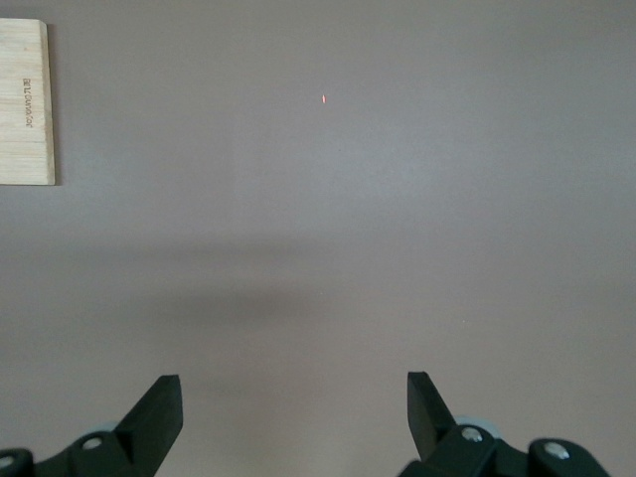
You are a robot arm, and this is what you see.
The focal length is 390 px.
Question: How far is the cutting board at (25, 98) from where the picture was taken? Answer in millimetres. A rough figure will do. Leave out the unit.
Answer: 556

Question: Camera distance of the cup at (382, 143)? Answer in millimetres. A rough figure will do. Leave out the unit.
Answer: cup not visible

